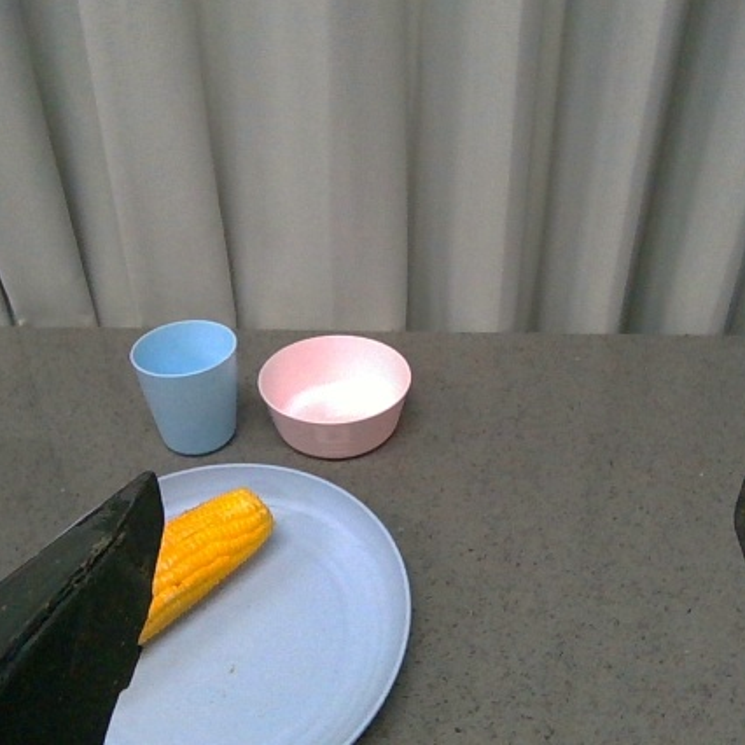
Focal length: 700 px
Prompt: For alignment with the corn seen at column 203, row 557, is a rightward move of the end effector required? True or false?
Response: False.

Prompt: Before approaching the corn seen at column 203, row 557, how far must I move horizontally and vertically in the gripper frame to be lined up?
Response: It's 10.9 centimetres left and 24.0 centimetres down in the gripper's frame.

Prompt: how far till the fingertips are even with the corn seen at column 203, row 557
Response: Estimated 20.3 centimetres.

